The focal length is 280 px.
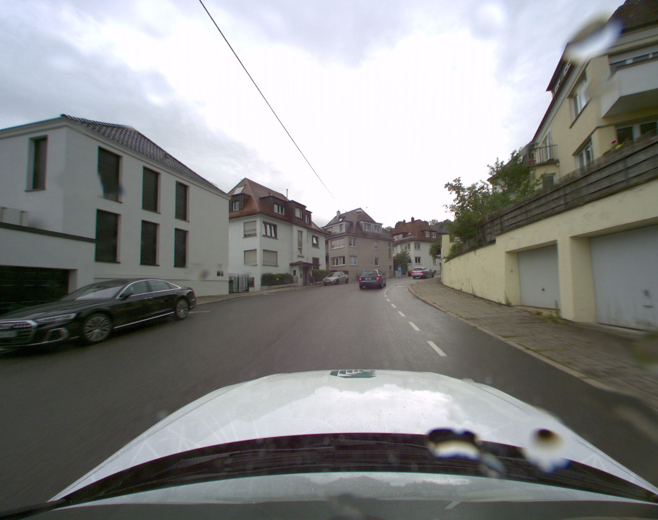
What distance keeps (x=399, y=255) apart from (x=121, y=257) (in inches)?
1829

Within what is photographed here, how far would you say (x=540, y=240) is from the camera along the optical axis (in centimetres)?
778

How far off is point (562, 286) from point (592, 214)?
1.93 metres

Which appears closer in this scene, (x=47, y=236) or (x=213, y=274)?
(x=47, y=236)

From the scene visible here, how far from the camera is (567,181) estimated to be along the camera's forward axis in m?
7.01

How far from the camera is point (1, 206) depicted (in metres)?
11.2

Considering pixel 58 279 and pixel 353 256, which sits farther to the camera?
pixel 353 256

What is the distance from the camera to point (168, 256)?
655 inches

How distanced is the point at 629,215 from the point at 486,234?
6.65 m

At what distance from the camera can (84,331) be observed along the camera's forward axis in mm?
6703

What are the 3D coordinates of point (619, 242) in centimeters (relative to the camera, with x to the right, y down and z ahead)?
(653, -40, 572)

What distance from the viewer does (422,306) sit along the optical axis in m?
10.4

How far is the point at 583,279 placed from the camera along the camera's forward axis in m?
6.52

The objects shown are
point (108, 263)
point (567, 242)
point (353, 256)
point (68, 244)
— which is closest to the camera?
point (567, 242)

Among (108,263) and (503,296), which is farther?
(108,263)

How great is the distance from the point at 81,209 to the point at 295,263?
839 inches

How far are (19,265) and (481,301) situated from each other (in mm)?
15763

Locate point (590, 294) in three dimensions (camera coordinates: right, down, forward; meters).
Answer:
(6.60, 0.86, 6.46)

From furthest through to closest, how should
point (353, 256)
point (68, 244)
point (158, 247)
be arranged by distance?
1. point (353, 256)
2. point (158, 247)
3. point (68, 244)

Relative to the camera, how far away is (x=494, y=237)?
1095 cm

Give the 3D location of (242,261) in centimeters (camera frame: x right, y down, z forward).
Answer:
(-899, 23, 2998)

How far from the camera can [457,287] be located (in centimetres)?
1472

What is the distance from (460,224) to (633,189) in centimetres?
922
